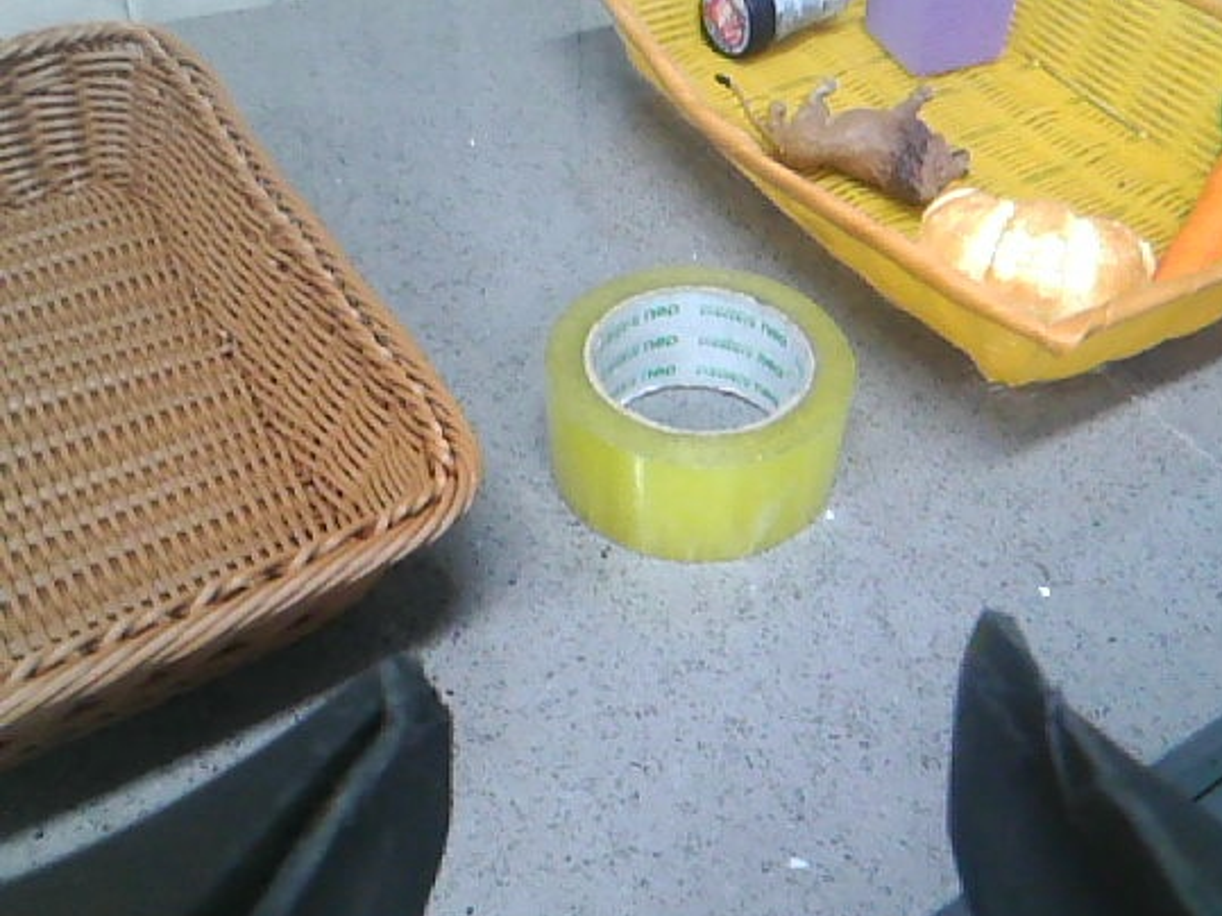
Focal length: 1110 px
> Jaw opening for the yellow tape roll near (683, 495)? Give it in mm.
101
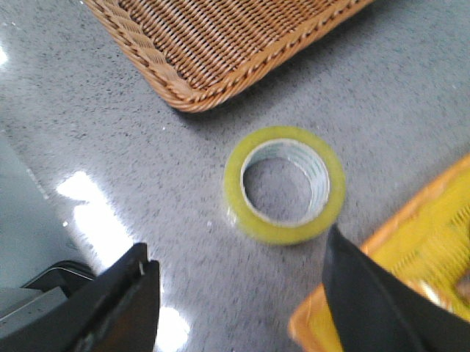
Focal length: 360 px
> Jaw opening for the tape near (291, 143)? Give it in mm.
111
